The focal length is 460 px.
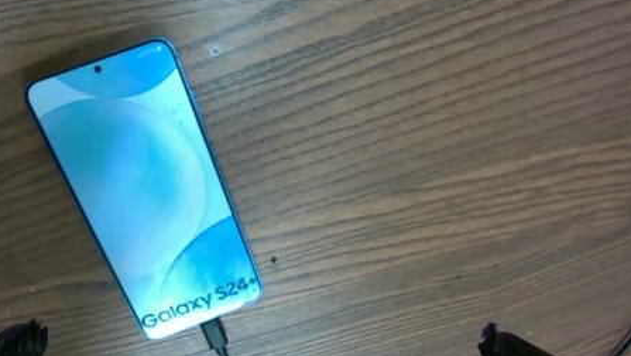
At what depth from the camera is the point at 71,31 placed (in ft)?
0.69

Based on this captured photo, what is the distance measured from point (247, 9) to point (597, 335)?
14.46 inches

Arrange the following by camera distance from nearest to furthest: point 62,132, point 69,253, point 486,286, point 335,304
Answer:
point 62,132, point 69,253, point 335,304, point 486,286

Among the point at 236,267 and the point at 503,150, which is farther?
the point at 503,150

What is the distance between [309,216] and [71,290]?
14.4cm

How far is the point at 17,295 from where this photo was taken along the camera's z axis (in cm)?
23.6

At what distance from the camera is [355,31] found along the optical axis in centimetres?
25.5

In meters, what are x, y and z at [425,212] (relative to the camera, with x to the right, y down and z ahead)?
(0.069, 0.022, 0.302)

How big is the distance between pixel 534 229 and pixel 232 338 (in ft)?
0.72

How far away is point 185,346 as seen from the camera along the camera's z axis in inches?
10.89

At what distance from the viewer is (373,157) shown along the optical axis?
27.9 cm

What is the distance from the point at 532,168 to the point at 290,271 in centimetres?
17.4

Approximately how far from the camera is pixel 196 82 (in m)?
0.24

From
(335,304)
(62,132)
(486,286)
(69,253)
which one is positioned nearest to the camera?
(62,132)

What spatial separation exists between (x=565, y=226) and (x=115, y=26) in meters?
0.32

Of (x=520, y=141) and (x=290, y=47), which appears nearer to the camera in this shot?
(x=290, y=47)

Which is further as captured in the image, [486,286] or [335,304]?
[486,286]

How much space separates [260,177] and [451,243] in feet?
0.46

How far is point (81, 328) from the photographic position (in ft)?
0.83

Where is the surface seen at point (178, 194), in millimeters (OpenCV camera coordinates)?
(-73, 9, 238)

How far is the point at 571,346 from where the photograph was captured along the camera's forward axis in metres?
0.38

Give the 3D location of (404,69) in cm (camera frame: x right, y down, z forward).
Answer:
(5.0, -6.2, 27.1)

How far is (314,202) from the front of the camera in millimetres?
276
